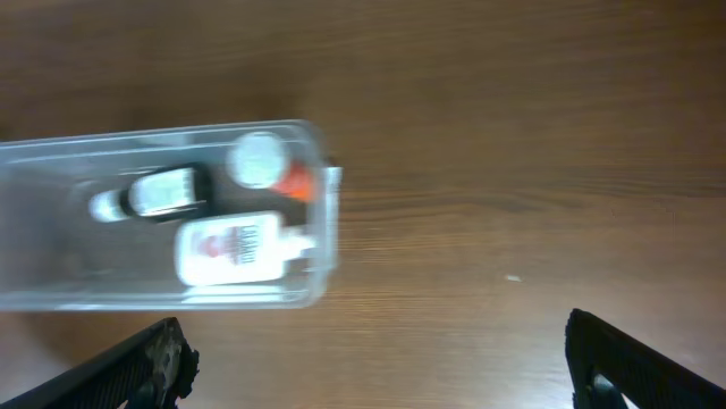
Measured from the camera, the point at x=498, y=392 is 32.3cm away.
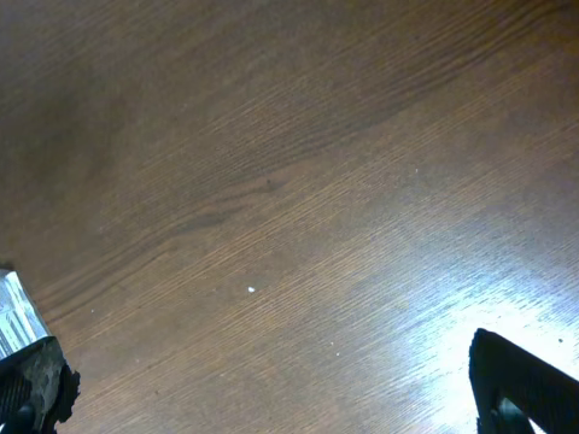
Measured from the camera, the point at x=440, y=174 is 32.6cm away.
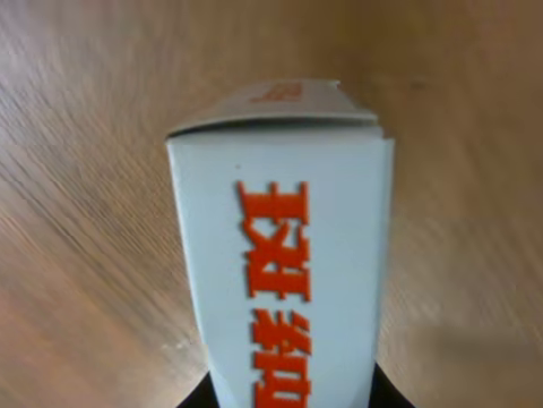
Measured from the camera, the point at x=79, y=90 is 16.8cm away.
